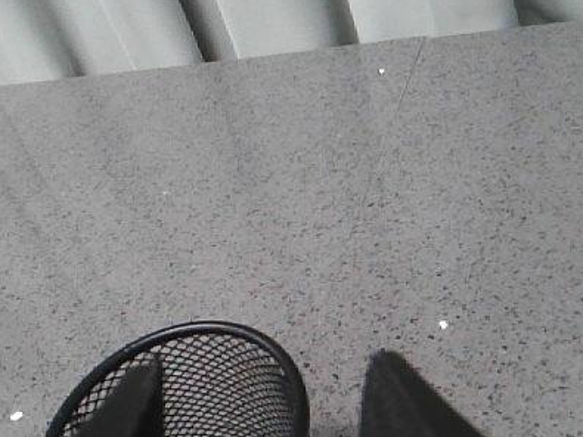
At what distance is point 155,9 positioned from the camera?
65.3cm

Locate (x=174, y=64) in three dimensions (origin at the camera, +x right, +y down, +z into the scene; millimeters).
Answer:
(-111, -147, 686)

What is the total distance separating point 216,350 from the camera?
0.26 metres

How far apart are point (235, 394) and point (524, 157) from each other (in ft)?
0.82

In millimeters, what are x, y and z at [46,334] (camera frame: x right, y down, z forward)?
(-147, 69, 430)

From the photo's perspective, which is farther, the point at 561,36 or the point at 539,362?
the point at 561,36

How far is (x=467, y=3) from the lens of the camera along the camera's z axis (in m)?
0.56

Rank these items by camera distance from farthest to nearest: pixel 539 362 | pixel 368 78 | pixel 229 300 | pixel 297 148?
pixel 368 78
pixel 297 148
pixel 229 300
pixel 539 362

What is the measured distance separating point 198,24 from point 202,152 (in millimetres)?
188

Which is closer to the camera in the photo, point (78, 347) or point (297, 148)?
point (78, 347)

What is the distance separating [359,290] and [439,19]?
281 mm

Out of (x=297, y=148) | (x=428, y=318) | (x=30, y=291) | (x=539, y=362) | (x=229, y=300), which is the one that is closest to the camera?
(x=539, y=362)

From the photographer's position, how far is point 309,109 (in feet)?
1.81

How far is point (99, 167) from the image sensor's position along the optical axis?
0.57m

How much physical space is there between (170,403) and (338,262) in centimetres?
16.1

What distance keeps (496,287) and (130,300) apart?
0.21 meters

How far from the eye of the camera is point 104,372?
254 millimetres

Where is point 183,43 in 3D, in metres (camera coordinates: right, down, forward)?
(-0.102, -0.165, 0.678)

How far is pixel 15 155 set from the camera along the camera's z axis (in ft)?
2.07

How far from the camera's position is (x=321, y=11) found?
621mm

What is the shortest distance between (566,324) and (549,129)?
158mm

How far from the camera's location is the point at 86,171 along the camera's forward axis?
0.57 m

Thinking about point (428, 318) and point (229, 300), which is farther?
point (229, 300)
